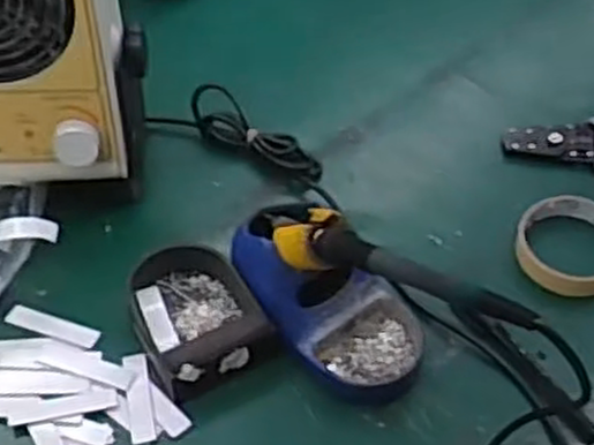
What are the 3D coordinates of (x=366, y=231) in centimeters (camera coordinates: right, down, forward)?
(5.2, 0.6, 66.3)

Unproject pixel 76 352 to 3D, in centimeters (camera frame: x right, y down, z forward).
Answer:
(-14.2, 8.4, 58.7)

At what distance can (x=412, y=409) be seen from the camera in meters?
0.560

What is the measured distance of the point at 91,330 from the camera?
59.6 cm

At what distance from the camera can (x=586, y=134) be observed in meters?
0.704

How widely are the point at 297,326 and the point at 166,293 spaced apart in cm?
10.0

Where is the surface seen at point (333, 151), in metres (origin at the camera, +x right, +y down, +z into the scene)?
(0.030, -0.056, 0.710)

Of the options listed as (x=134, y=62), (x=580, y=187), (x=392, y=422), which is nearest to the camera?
(x=392, y=422)

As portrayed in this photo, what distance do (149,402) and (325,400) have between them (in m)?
0.110

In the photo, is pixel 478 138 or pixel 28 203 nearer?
pixel 28 203

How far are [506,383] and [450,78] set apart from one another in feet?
1.005

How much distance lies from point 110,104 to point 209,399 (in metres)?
0.203

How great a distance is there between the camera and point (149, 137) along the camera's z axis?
0.719 metres

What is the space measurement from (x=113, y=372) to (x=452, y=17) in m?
0.498

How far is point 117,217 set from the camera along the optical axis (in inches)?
26.19

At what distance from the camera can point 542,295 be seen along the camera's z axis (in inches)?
24.35

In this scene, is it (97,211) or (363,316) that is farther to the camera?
(97,211)

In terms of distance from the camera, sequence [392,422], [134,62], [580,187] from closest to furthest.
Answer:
[392,422] < [134,62] < [580,187]

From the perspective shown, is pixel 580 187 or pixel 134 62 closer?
pixel 134 62

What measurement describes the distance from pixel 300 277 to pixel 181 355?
0.292 feet

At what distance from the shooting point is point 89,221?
66.6cm

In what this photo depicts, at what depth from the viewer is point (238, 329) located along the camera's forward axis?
56.1cm

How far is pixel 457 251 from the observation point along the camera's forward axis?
64.0 centimetres
